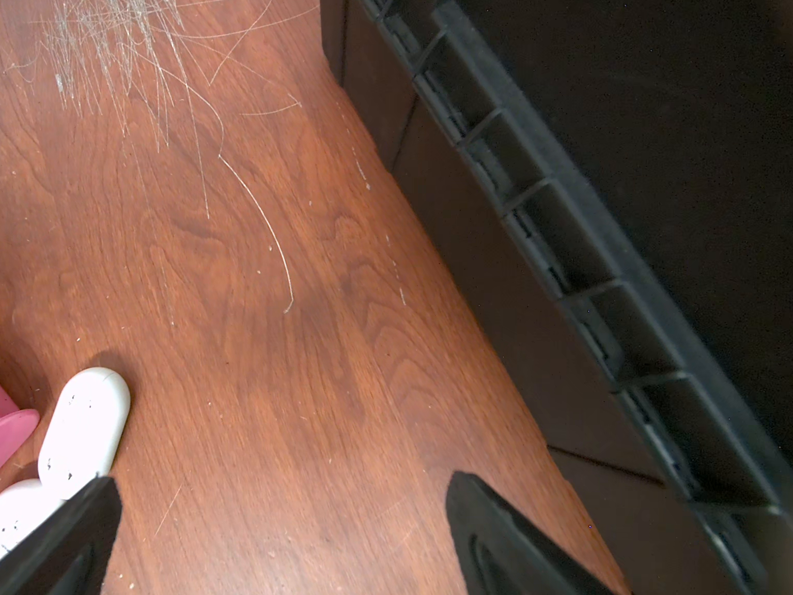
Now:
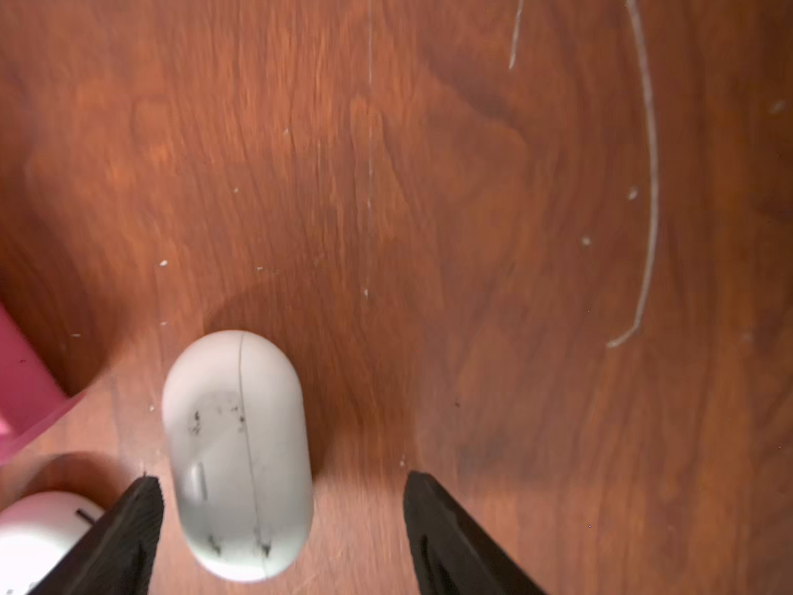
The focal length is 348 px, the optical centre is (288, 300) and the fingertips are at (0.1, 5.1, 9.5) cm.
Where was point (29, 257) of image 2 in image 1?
[13, 357]
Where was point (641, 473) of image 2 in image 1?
[323, 368]
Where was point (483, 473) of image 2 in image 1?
[250, 394]
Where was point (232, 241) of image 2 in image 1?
[109, 319]
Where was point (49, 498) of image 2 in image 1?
[24, 483]
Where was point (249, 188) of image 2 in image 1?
[113, 294]
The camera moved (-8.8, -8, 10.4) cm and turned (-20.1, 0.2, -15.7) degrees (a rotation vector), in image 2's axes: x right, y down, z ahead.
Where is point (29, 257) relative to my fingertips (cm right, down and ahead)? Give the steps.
In image 1: (13, 357)
Lens distortion: small, but non-square pixels can throw off triangulation
Estimated depth ≈ 11.0 cm
Right of the camera = (x − centre x) × depth / focal length = (29 − 288) × 11.0 / 348 = -8.2 cm
Down from the camera = (y − centre y) × depth / focal length = (257 − 300) × 11.0 / 348 = -1.4 cm
Offset = (right, down, depth) − fingertips = (-8.2, -1.4, 11.0) − (0.1, 5.1, 9.5) = (-8.3, -6.5, 1.5) cm
Between the fingers? no
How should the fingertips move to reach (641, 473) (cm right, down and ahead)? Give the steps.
In image 1: (323, 368)
Lens distortion: small
Without the rotation = (323, 368) rotated by (20.1, -0.2, 15.7) degrees = (319, 253)
Disparity in x = 319 − 641 = -322 px
Pixels from centre = 319 − 288 = 31 px
Depth = (focal length × move right − pixels from centre × move ahead) / disparity = (348 × (-8.8) − 31 × 10.4) / (-322) = (-3062.4 − 322.4) / (-322) = -3384.8 / (-322) = 10.5 cm
Right of the camera ≈ 10.7 cm
Down from the camera ≈ 4.9 cm
Offset = (right, down, depth) − fingertips = (10.7, 4.9, 10.5) − (0.1, 5.1, 9.5) = (10.6, -0.2, 1.0) cm
Between the fingers? no
